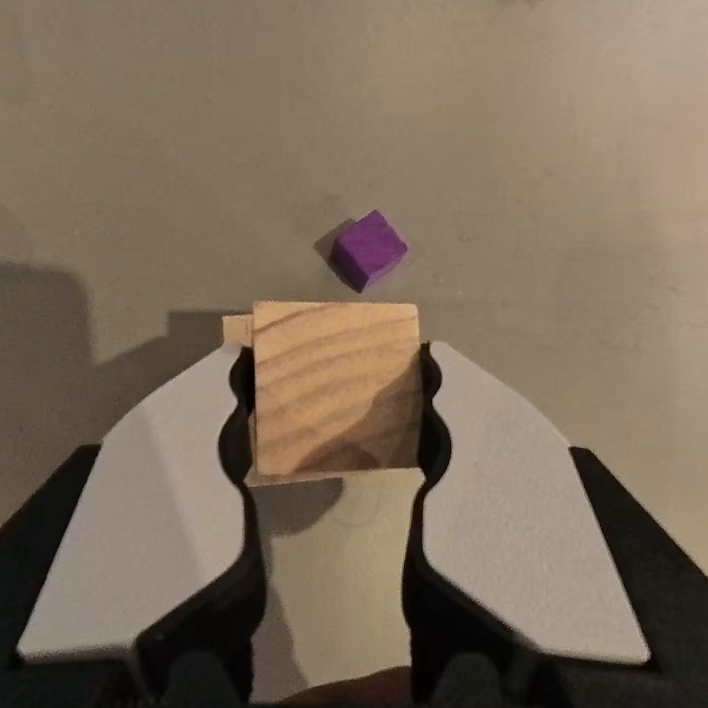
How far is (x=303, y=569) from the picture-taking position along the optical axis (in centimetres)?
19.3

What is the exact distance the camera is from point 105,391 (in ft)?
0.634

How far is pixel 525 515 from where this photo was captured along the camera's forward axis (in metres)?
0.078

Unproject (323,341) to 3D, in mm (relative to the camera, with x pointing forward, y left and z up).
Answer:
(119, 7, 2)

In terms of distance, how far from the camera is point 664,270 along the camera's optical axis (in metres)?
0.242

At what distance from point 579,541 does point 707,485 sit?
0.196 metres

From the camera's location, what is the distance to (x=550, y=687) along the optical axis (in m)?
0.059

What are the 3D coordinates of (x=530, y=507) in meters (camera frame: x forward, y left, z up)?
(0.079, -0.027, -0.024)

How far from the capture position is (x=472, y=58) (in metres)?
0.245

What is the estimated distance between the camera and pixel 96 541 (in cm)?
7.1

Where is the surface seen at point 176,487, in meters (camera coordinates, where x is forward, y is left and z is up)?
(0.080, 0.028, -0.021)

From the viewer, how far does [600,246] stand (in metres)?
0.239

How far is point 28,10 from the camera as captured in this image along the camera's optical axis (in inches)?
8.46

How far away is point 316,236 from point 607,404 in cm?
14.2
